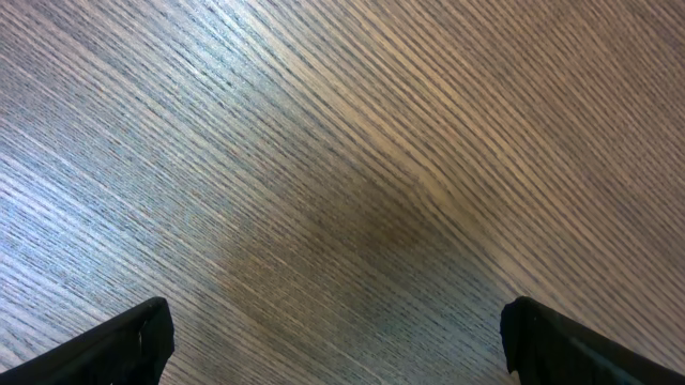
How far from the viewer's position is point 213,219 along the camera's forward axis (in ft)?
0.386

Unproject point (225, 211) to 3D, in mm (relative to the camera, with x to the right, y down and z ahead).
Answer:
(-40, 6, 118)

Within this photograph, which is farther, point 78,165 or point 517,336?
point 78,165

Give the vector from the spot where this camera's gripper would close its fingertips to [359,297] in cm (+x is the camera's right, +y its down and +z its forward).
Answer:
(0.6, 0.4, 2.9)

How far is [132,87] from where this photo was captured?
0.111m

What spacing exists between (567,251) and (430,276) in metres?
0.053

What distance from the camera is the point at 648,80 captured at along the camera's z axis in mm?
124

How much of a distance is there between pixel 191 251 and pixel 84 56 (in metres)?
0.071

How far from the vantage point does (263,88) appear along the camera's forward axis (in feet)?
0.373

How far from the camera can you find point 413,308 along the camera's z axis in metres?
0.127

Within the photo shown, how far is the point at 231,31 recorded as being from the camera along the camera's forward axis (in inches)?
4.37

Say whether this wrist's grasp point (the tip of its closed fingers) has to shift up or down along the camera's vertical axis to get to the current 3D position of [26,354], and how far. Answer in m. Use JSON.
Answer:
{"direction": "down", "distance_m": 0.021}

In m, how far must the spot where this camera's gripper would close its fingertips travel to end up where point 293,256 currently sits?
0.033

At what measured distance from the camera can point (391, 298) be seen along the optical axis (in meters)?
0.126

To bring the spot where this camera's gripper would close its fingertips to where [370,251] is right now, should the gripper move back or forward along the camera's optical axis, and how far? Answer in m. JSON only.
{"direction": "forward", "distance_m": 0.028}

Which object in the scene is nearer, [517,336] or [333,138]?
[517,336]

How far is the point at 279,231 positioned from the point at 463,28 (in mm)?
93

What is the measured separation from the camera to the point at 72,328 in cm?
11.8

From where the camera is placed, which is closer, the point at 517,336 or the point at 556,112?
the point at 517,336

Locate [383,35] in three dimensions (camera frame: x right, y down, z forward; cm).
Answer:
(1.3, -5.2, 11.5)

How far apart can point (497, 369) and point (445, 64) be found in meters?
0.115

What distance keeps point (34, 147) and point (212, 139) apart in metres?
0.056

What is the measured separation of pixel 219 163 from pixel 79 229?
0.169 ft

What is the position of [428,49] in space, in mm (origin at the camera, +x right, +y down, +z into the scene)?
(28, -48, 116)

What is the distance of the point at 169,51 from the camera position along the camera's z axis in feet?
0.362
